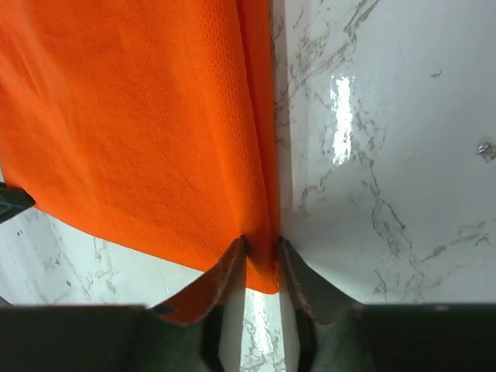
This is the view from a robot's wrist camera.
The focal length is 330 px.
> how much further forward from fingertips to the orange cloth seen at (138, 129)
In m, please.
Roughly 0.046 meters ahead of the tips.
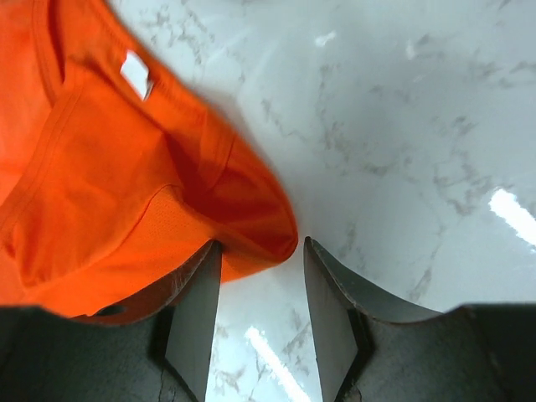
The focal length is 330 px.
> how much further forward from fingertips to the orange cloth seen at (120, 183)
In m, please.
Roughly 0.055 meters ahead of the tips.
